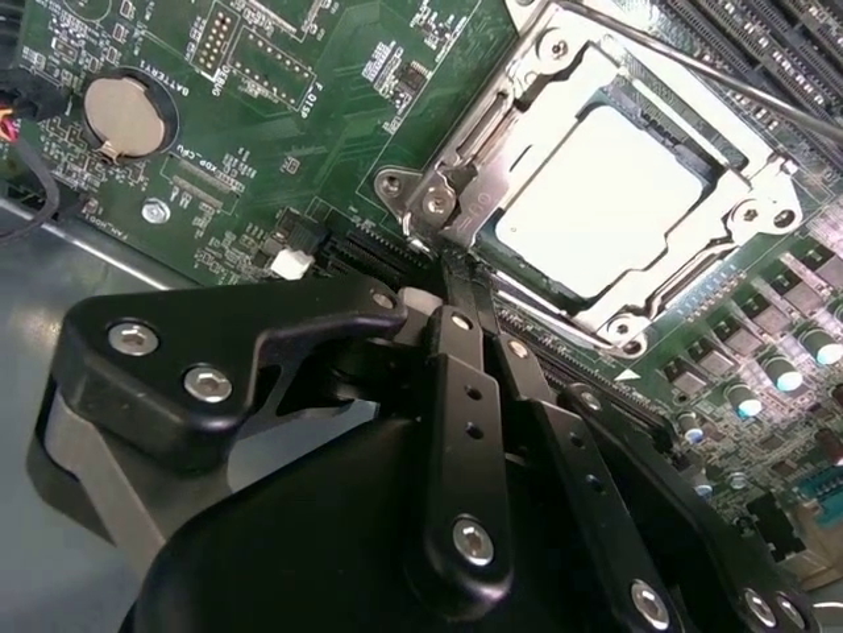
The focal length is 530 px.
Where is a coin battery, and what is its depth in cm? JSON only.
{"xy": [129, 112], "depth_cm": 13.0}
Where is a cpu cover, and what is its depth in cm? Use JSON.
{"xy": [735, 227], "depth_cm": 14.0}
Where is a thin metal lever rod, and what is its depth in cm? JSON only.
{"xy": [733, 82], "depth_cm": 12.4}
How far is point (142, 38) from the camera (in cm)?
12.6
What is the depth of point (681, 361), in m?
0.170
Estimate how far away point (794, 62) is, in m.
0.121
